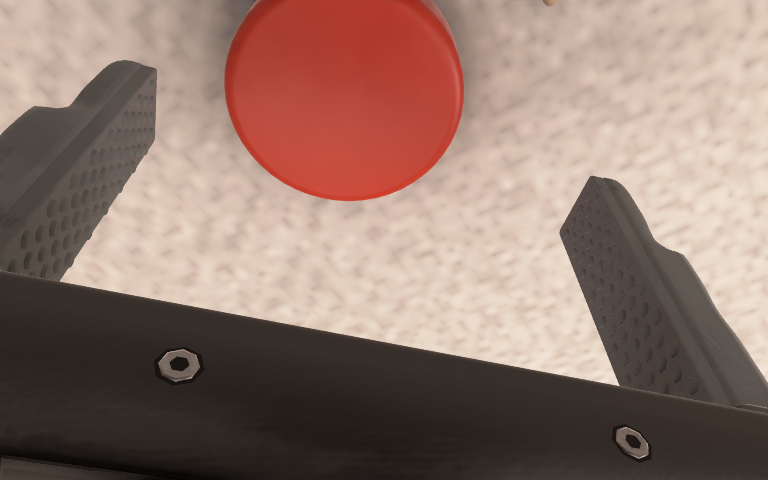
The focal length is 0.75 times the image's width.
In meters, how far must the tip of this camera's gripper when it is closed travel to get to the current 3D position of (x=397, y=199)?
0.061

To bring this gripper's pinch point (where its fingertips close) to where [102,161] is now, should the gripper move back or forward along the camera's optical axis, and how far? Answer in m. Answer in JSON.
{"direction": "back", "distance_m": 0.039}

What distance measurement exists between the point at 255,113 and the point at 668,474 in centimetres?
14.1

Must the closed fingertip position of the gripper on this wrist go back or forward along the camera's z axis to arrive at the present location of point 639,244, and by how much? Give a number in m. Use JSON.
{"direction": "back", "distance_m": 0.021}

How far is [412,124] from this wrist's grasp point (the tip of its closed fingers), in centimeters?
2.6

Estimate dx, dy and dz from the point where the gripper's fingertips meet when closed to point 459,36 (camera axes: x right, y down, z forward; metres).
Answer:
(0.025, -0.040, 0.025)

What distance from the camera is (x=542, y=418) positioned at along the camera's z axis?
66 millimetres

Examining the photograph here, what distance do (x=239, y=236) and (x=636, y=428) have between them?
17.7 centimetres

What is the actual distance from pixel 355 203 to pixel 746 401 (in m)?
0.142

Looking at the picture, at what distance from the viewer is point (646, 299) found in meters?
0.119

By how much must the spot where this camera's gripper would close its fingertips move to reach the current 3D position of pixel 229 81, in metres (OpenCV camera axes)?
(-0.042, -0.023, 0.013)

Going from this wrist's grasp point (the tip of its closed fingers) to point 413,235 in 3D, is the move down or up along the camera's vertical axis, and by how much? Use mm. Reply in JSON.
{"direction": "down", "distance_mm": 20}

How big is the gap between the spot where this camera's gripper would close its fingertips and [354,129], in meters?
0.025

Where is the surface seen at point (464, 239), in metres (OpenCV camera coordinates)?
(0.031, 0.000, 0.222)

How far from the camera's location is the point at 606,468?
0.062 m

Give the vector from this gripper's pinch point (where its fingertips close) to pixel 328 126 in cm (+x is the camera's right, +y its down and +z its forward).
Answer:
(-1.5, -1.2, 2.1)

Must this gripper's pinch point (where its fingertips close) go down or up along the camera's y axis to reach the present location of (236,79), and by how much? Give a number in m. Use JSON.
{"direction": "up", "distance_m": 0.024}

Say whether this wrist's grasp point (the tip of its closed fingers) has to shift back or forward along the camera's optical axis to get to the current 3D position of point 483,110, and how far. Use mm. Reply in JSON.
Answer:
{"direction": "forward", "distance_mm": 39}

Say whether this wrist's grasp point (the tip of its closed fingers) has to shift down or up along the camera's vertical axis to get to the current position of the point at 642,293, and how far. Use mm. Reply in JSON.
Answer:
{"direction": "down", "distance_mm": 32}

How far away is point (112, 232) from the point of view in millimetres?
221
